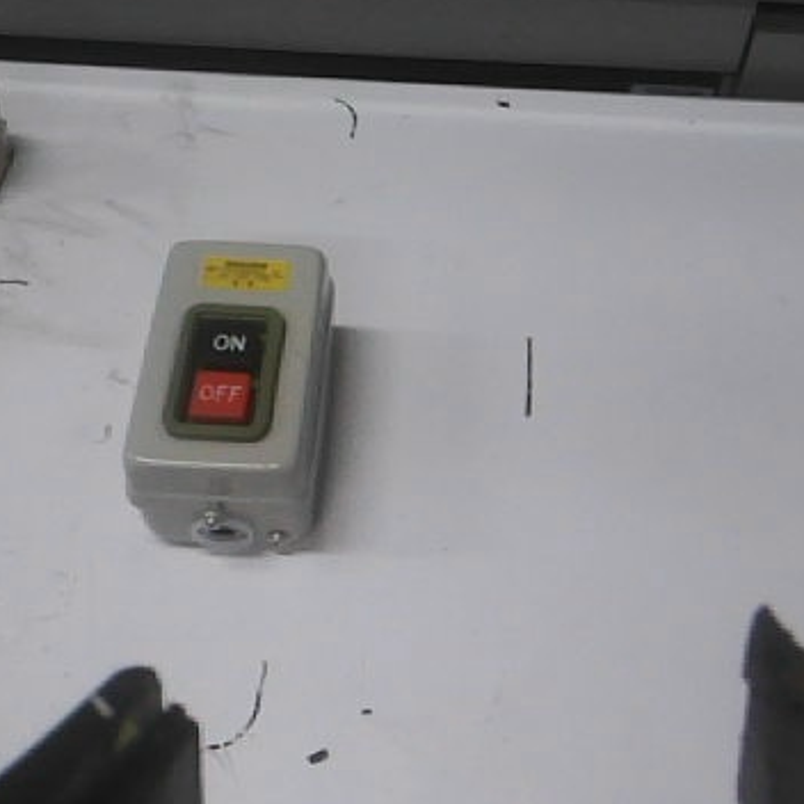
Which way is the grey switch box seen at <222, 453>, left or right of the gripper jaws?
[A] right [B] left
[B]
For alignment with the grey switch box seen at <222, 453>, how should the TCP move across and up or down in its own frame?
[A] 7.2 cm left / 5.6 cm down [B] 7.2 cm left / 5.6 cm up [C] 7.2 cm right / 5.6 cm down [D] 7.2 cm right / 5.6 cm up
[A]
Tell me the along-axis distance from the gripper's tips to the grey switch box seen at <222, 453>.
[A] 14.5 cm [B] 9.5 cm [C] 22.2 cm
[C]
